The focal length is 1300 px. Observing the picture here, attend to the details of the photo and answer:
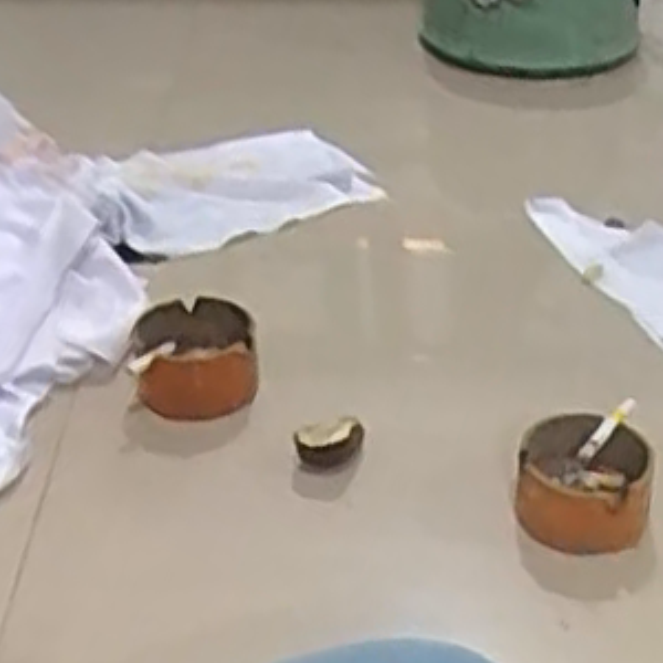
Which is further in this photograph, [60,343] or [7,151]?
[7,151]

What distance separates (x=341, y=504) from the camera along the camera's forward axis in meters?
0.83

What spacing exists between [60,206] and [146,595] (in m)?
0.38

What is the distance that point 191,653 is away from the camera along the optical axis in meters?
0.73

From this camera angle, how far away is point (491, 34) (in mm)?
1489

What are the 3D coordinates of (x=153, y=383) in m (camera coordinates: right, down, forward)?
(-0.123, 0.037, 0.917)

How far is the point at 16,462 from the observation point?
2.827 ft

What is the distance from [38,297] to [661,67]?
889mm

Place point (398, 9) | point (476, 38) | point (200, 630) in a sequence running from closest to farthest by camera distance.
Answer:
point (200, 630) → point (476, 38) → point (398, 9)

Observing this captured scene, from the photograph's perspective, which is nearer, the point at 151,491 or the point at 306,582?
the point at 306,582

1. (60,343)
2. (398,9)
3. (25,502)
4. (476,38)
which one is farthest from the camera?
(398,9)

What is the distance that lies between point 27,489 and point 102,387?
108mm

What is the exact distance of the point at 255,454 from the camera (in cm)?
89.2

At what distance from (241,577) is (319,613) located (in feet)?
0.19

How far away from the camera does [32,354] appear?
94.5cm

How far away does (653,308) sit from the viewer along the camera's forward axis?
1041 mm

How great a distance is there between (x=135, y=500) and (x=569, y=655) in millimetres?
297

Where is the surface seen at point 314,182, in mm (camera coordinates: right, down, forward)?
(-14, -137, 1210)

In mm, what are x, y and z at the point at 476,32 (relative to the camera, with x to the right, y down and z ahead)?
(167, -343, 1505)

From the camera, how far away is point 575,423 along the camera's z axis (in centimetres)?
82.0

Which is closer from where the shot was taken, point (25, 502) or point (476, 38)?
point (25, 502)

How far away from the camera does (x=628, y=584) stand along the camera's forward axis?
76.5 cm

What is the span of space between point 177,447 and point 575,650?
308mm
